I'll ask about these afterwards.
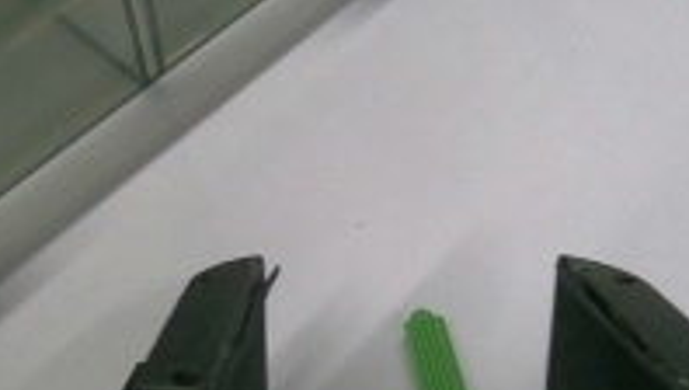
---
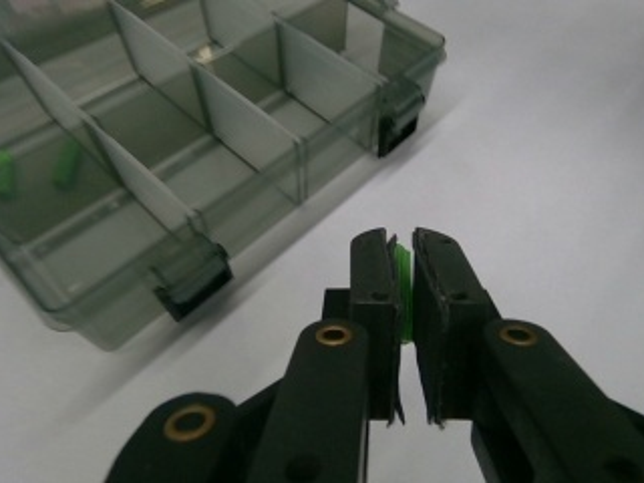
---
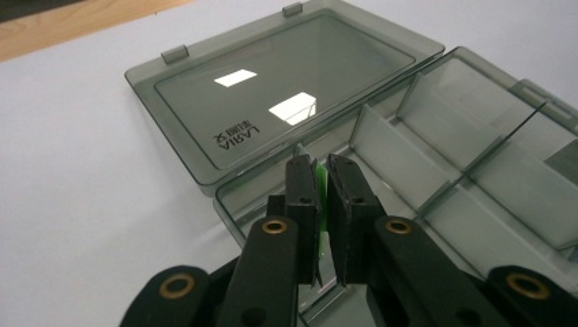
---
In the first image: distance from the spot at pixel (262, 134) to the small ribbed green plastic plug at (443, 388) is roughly 0.06 m
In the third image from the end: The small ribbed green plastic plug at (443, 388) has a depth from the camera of 0.12 m.
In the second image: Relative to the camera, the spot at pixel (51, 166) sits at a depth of 0.17 m.
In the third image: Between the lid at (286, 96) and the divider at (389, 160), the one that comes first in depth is the divider.
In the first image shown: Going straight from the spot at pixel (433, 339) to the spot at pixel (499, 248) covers 0.02 m.
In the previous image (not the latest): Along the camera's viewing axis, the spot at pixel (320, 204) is 0.20 m out.
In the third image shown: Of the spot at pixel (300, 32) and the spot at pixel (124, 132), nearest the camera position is the spot at pixel (124, 132).
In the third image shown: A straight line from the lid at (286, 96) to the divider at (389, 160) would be 0.09 m long.
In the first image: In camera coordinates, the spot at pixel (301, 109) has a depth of 0.15 m.
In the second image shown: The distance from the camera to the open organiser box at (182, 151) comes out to 0.21 m.
